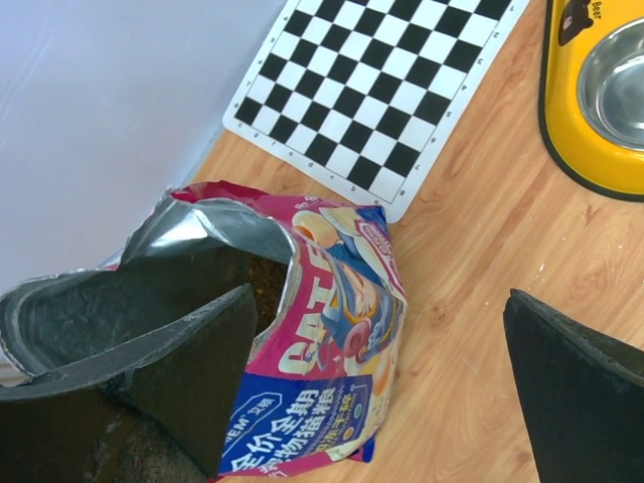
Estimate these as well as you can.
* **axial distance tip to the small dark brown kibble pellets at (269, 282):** 7.3 inches.
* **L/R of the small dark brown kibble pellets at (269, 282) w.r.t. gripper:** Left.
